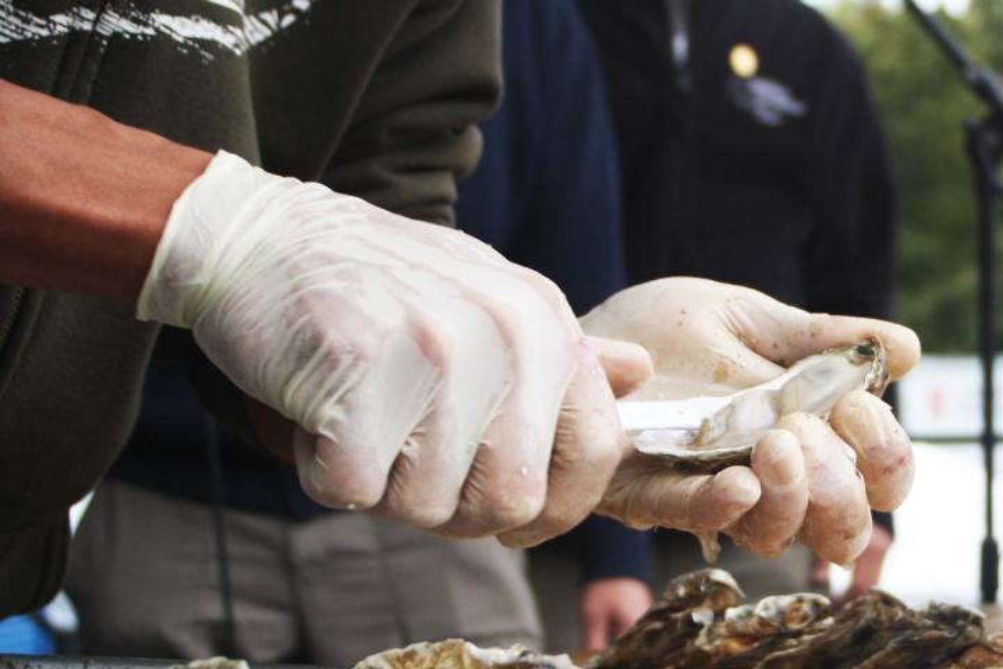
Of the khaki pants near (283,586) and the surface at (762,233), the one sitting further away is the surface at (762,233).
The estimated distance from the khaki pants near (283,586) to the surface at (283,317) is 78 cm.
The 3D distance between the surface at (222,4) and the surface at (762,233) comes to 96 cm.
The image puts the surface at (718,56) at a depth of 201 cm.
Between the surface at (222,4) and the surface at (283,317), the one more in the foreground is the surface at (283,317).
